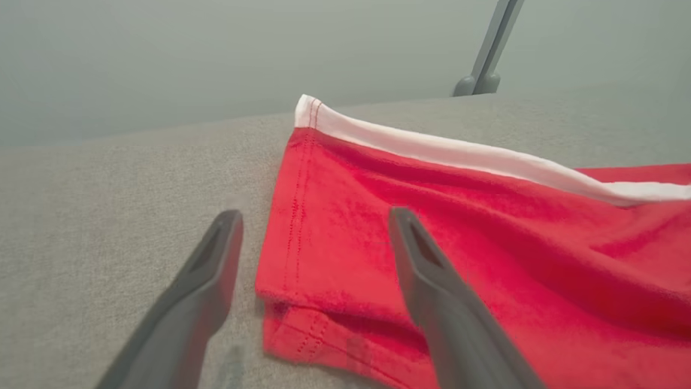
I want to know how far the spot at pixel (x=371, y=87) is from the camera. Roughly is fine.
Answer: The spot at pixel (x=371, y=87) has a depth from the camera of 65 cm.
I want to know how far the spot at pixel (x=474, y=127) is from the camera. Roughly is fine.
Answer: The spot at pixel (x=474, y=127) has a depth from the camera of 36 cm.
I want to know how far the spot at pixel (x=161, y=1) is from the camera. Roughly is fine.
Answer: The spot at pixel (x=161, y=1) has a depth from the camera of 41 cm.
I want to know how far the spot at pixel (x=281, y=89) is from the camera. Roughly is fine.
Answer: The spot at pixel (x=281, y=89) has a depth from the camera of 57 cm.
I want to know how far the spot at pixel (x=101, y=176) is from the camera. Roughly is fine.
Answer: The spot at pixel (x=101, y=176) has a depth from the camera of 23 cm.
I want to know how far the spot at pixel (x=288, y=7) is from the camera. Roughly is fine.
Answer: The spot at pixel (x=288, y=7) has a depth from the camera of 49 cm.
